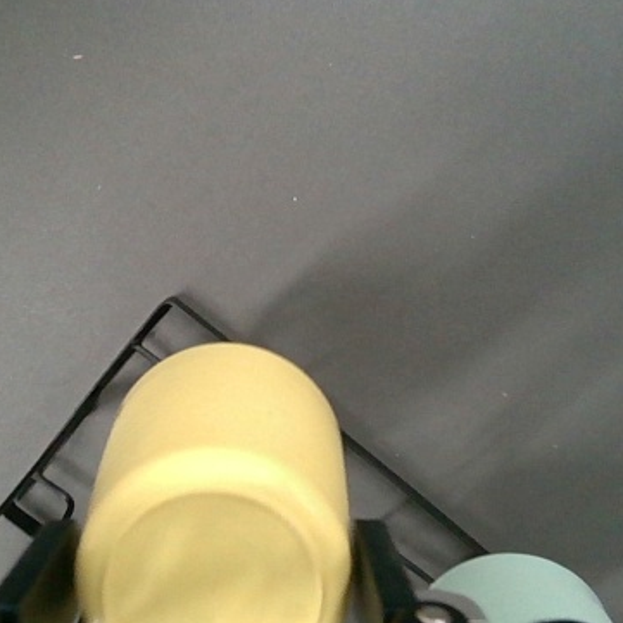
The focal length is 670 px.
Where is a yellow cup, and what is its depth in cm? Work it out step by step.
Pixel: (214, 530)
Endpoints: (89, 509), (351, 549)
Apparent span = √((351 - 89)² + (549 - 509)²) = 265 px
Physical span ≈ 5.6 cm
Depth = focal length · physical span / apparent span = 670 · 5.6 / 265 = 14.2 cm
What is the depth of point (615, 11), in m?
0.276
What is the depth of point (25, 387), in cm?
30.9
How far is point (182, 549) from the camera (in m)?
0.136
